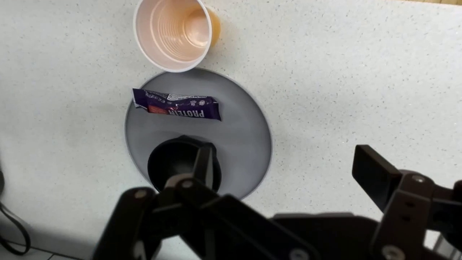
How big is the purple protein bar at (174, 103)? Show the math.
Real size ≈ 14.5 cm
Edges: (133, 99), (218, 109)
Apparent size = √((218 − 133)² + (109 − 99)²) = 86 px
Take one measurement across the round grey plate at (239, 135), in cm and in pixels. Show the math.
Real size ≈ 26.1 cm
Edges: (126, 116), (271, 143)
Apparent size = √((271 − 126)² + (143 − 116)²) = 147 px
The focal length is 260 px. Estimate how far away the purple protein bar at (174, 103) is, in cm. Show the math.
Depth = focal length × real size / apparent size = 260 × 14.5 / 86 = 43.8 cm
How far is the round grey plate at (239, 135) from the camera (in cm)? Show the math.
Depth = focal length × real size / apparent size = 260 × 26.1 / 147 = 46.2 cm
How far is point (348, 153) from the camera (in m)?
0.431
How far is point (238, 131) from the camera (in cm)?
45.0
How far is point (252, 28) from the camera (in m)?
0.390
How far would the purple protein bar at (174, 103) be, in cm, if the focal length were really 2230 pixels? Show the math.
Depth = focal length × real size / apparent size = 2230 × 14.5 / 86 = 376.0 cm
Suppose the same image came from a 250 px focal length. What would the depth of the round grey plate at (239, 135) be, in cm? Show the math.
Depth = focal length × real size / apparent size = 250 × 26.1 / 147 = 44.4 cm
